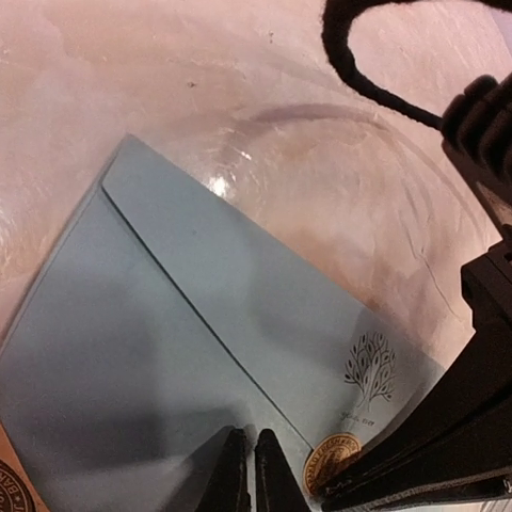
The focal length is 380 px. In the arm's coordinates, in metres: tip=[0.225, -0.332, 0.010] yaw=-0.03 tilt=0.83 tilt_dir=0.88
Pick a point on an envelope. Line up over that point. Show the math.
Envelope: pixel (192, 320)
Where the gripper would land: (240, 438)
Offset right in the image ≈ -0.014 m
Offset up in the image ≈ 0.035 m
Image right, in the arm's axes = (cos(yaw), sin(yaw)) = (cos(-0.03), sin(-0.03)) = (1.000, -0.030)
Image up, in the arm's axes = (-sin(yaw), cos(yaw)) = (0.030, 1.000)
Move = offset right · image right + offset up · image up = -0.014 · (1.000, -0.030) + 0.035 · (0.030, 1.000) = (-0.013, 0.035) m
Goal = tip + move = (0.225, -0.332) + (-0.013, 0.035) = (0.212, -0.297) m
Distance to move = √((-0.013)² + 0.035²) = 0.037 m
Lined up to begin with (within 0.02 m)? 0.037 ≥ 0.02, so no
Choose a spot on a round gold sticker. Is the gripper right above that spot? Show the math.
Round gold sticker: pixel (331, 461)
Where the gripper would land: (240, 438)
Offset right in the image ≈ 0.036 m
Offset up in the image ≈ -0.016 m
Image right, in the arm's axes = (cos(yaw), sin(yaw)) = (cos(-0.03), sin(-0.03)) = (1.000, -0.030)
Image up, in the arm's axes = (-sin(yaw), cos(yaw)) = (0.030, 1.000)
Move = offset right · image right + offset up · image up = 0.036 · (1.000, -0.030) + (-0.016) · (0.030, 1.000) = (0.036, -0.017) m
Goal = tip + move = (0.225, -0.332) + (0.036, -0.017) = (0.261, -0.349) m
Distance to move = √(0.036² + (-0.017)²) = 0.040 m
Lined up (within 0.02 m)? 0.040 ≥ 0.02, so no
